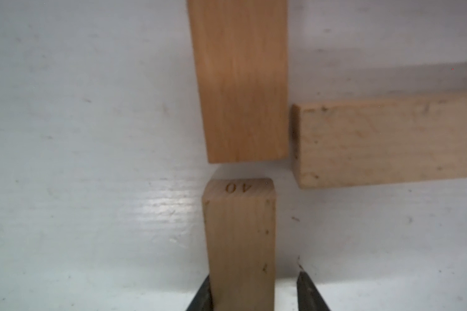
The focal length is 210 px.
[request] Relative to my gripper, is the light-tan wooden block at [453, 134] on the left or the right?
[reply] right
